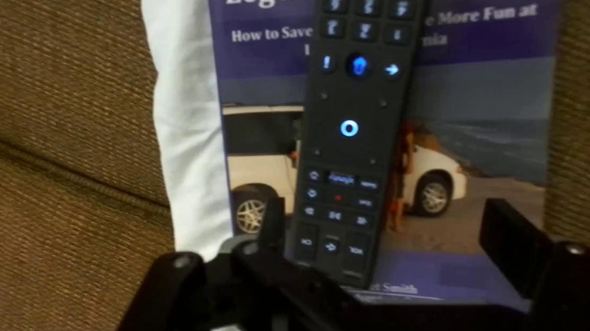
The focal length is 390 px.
Depth estimate for the black remote, please. In centimetres, please. Write "None" for anything that's not in the picture.
Approximately 17.6 cm.
Locate the purple book with one point. Write "None" for anything that's not in the picture.
<466, 276>
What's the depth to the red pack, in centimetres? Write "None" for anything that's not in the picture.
None
Check whether the spot at pixel <72, 113> lies at a greater depth than the spot at pixel <539, 131>. True or false?
True.
